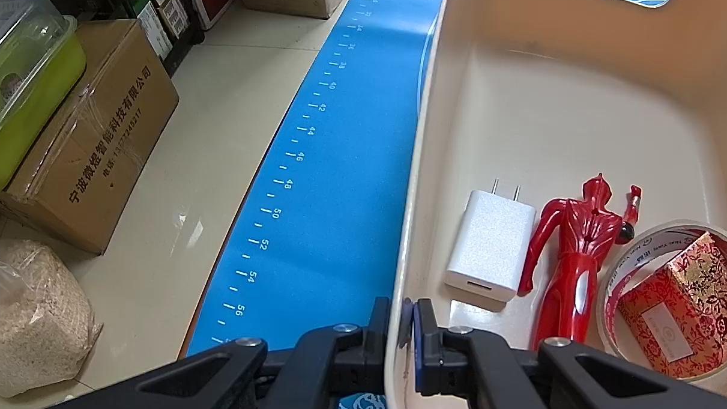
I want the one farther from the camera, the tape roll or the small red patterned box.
The tape roll
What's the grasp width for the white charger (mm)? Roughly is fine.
About 35 mm
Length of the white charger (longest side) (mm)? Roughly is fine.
About 50 mm
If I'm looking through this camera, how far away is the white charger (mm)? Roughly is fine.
About 207 mm
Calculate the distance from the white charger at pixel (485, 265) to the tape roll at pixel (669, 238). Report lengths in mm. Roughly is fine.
About 94 mm
